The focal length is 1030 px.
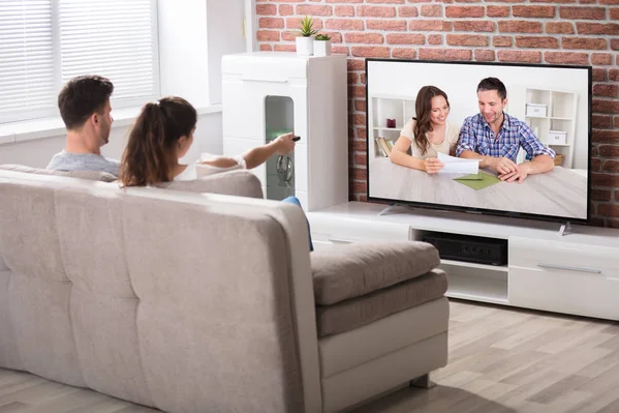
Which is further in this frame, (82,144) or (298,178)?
(298,178)

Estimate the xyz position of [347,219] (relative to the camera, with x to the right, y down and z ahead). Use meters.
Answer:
(0.20, 0.07, 5.33)

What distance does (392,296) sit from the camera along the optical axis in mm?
3442

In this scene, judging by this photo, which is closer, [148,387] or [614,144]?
[148,387]

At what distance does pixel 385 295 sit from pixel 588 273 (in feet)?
5.07

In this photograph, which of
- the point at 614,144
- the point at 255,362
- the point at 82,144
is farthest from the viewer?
the point at 614,144

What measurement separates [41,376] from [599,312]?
2416 millimetres

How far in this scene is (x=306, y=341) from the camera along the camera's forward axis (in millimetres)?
3156

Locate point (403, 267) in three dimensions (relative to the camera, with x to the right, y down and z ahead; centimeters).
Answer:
(32, 20, 347)

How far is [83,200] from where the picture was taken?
3463mm

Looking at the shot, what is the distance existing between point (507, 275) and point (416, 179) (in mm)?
675

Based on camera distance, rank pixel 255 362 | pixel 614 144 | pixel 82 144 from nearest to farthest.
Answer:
pixel 255 362 < pixel 82 144 < pixel 614 144

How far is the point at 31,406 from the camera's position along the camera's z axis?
11.8 ft

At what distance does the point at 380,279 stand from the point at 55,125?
255 cm

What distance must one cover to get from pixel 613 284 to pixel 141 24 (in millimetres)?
3154

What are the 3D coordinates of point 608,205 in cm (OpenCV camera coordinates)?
(144, 0, 498)

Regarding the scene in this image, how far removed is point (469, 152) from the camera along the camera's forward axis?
16.7 ft

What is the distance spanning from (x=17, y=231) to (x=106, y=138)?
18.4 inches

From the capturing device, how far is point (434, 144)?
5.19 metres

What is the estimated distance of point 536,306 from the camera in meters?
4.77

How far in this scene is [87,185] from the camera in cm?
350

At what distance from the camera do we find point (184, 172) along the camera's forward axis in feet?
11.5

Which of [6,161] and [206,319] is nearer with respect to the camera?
[206,319]
